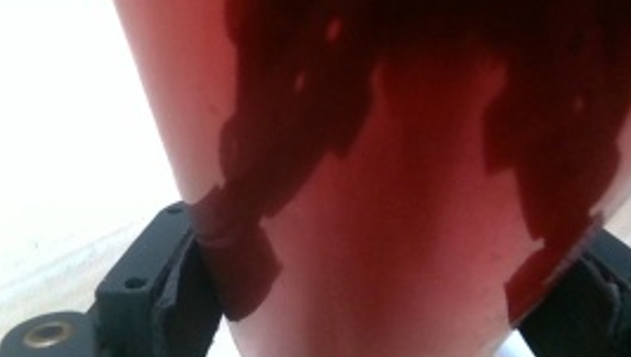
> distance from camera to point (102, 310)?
69 millimetres.
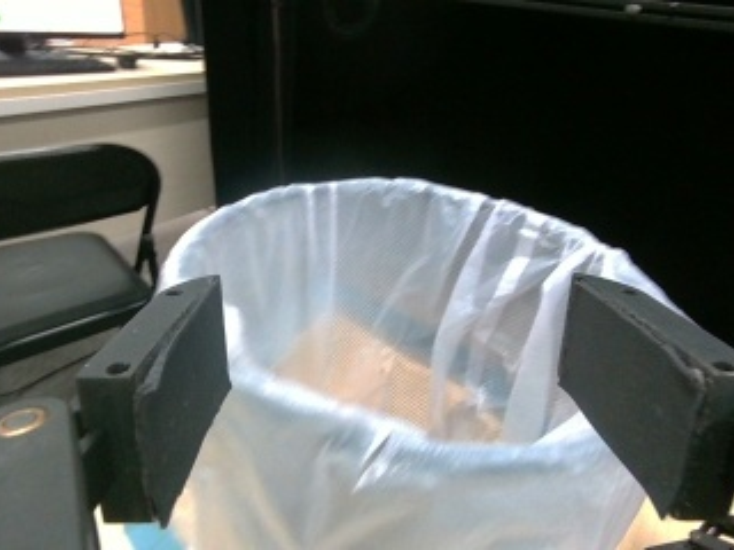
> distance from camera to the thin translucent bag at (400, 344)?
383 millimetres.
